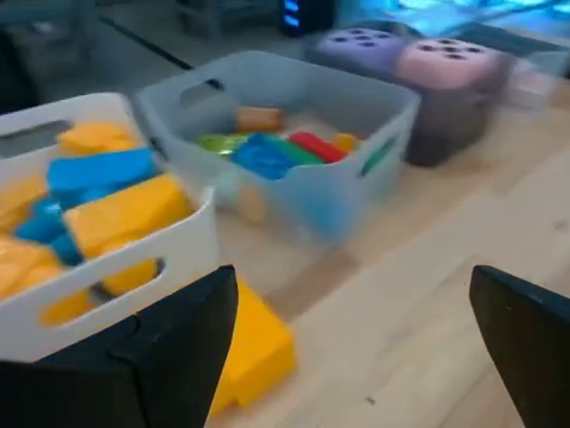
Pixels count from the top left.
(1) How far is the point at 420,171 from me, looking through this camera?
A. 971 millimetres
B. 592 millimetres
C. 361 millimetres
Solution: C
(2) What's the distance from my viewpoint to the point at 491,73?
A. 198 millimetres
B. 351 millimetres
C. 112 millimetres
Solution: B
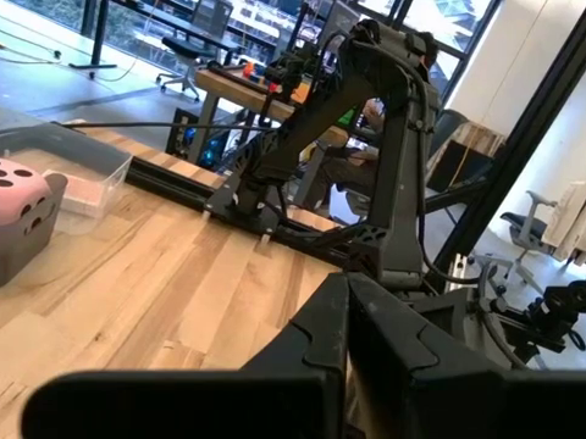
(3) How far is the point at 79,278 from me, looking through this camera?
A. 450 millimetres
B. 825 millimetres
C. 245 millimetres
D. 1514 millimetres
Solution: A
(4) What's the distance from my viewpoint to the point at 521,260?
A. 5473 millimetres
B. 3447 millimetres
Solution: B
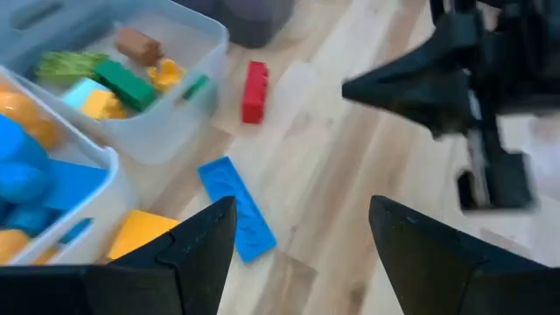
(5) How far is the point at 548,98 from me, looking through this camera?
A. 74 millimetres
B. 34 millimetres
C. 15 millimetres
D. 162 millimetres
Solution: D
(6) What's the distance from my viewpoint to the point at 229,132?
A. 308 millimetres
B. 164 millimetres
Solution: A
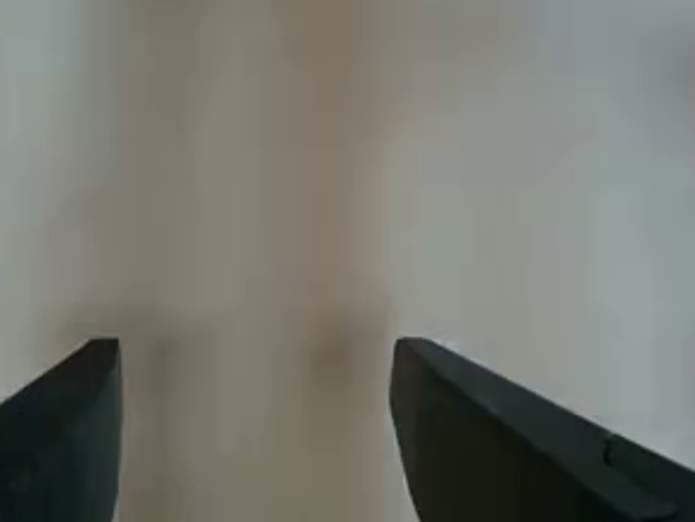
(7) How far is the point at 693,312 from me, looking through this camera?
A. 125 millimetres
B. 350 millimetres
C. 176 millimetres
D. 248 millimetres
Solution: D
(8) What's the distance from my viewpoint to the point at 418,423?
A. 60 millimetres
B. 100 millimetres
Solution: B
